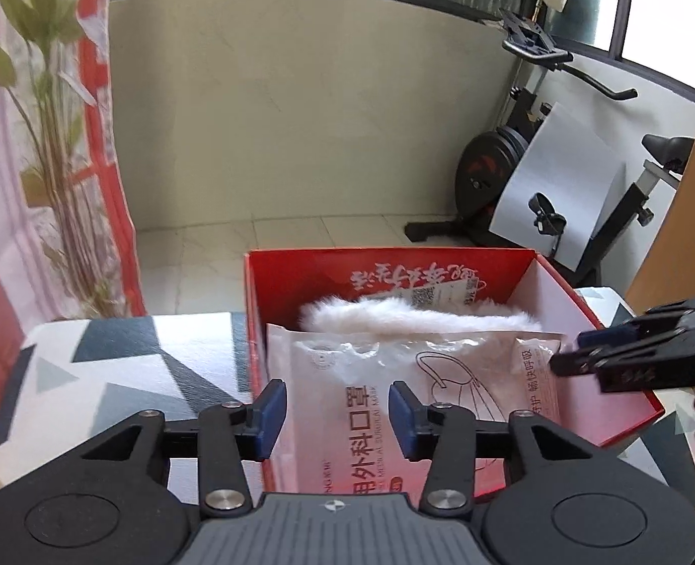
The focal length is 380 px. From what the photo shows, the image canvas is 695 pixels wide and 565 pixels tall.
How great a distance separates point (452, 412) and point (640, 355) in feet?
0.532

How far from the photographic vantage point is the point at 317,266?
327mm

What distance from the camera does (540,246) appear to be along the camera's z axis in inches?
42.99

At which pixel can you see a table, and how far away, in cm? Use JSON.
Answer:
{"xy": [105, 362], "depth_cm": 34.0}

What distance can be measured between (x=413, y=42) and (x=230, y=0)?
744 mm

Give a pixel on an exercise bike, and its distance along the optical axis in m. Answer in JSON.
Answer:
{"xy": [483, 174], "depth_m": 1.438}

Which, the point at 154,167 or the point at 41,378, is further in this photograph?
the point at 154,167

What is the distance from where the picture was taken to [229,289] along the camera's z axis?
4.181 feet

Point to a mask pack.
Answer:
[393, 377]

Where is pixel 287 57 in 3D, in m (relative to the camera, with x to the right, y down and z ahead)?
(-0.219, -0.857, 1.229)

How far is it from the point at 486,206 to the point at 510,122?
0.365 metres

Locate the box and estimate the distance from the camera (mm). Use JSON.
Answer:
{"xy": [609, 402], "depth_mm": 261}

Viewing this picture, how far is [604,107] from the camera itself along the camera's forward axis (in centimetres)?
106.6

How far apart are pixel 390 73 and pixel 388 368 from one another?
1.451 m

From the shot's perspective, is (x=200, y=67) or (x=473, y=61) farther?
(x=473, y=61)

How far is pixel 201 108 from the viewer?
1252 mm

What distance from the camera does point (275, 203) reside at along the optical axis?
161.6cm

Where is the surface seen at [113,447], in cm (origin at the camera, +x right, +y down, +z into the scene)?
(-5.7, 4.0, 7.2)

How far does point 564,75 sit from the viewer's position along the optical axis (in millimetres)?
1195

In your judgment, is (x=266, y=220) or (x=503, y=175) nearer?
(x=503, y=175)

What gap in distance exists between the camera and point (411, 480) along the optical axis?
23.6 cm
